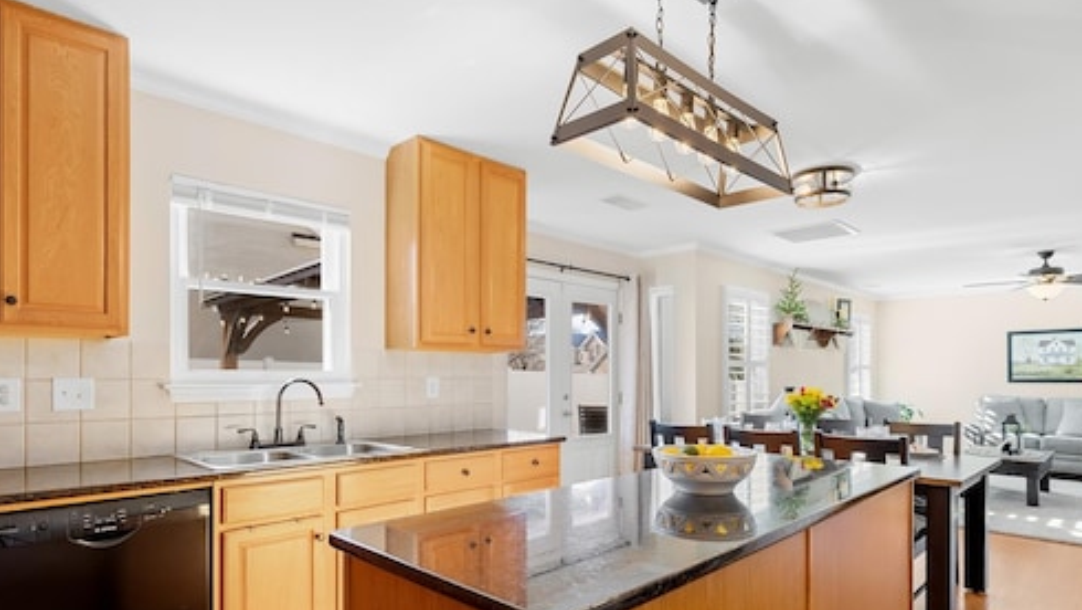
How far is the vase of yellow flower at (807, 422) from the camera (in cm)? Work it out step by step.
Edge pixels: (811, 386), (811, 455)
Actual size ≈ 36.9 cm
Size in the image = 455 - 386 = 69 px
Focal length ≈ 650 px
Distance from the camera = focal length * actual size / size in the image = 650 * 36.9 / 69 = 347.6 cm
